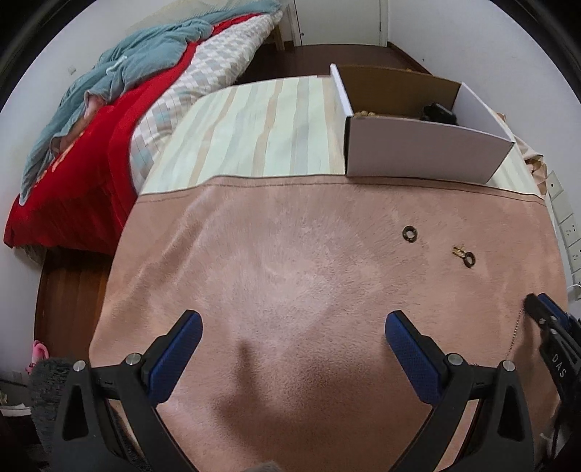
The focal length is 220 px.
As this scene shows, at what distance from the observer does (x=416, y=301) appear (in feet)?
0.479

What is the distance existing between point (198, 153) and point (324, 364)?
267mm

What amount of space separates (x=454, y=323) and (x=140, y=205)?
347 mm

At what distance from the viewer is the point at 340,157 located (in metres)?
0.211

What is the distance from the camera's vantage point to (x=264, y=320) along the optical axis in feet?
0.514

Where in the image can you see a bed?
[94, 146]

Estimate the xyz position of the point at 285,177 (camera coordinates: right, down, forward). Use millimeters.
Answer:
(-7, -67, 208)

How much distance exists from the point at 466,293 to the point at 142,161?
431 mm

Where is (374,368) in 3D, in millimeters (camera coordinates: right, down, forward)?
(57, 85, 132)

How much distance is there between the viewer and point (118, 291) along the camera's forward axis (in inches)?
6.80

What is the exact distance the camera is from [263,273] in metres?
0.172

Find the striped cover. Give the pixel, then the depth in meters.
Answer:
(261, 131), 0.243 meters

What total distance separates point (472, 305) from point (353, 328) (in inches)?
4.17

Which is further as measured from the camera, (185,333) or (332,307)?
(332,307)

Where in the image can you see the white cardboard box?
(425, 152)

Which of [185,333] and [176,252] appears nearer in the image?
[185,333]

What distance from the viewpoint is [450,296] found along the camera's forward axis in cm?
14.2

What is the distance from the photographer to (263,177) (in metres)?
0.212

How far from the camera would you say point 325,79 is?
0.287 metres

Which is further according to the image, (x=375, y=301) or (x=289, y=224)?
(x=289, y=224)
